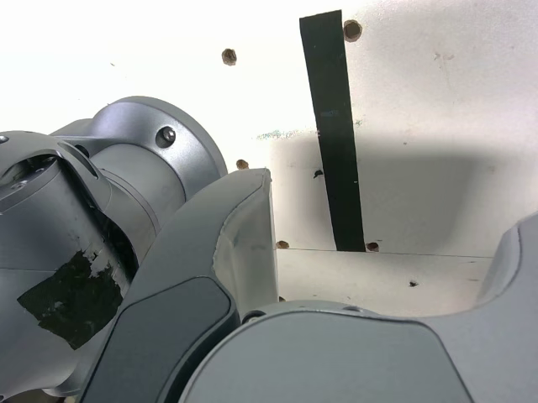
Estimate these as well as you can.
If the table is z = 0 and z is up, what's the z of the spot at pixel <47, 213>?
about 3.9 inches
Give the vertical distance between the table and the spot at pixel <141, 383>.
about 6.1 inches
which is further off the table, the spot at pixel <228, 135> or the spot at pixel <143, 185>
the spot at pixel <143, 185>
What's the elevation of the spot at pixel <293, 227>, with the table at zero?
about 0.0 inches
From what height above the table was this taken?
about 6.8 inches
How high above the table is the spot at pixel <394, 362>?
about 5.6 inches
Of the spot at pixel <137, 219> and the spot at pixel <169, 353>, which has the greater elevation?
the spot at pixel <169, 353>
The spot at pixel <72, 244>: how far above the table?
about 3.9 inches
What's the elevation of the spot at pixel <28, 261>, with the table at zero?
about 4.5 inches
